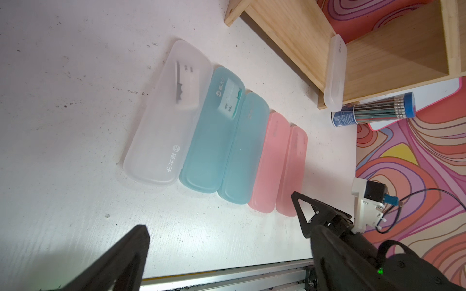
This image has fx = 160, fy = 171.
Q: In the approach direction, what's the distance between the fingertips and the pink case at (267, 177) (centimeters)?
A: 23.6
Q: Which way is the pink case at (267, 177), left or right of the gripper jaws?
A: right
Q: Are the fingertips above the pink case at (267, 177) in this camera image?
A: no
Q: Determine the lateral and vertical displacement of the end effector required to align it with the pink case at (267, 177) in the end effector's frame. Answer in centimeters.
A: right: 7.7, down: 14.5
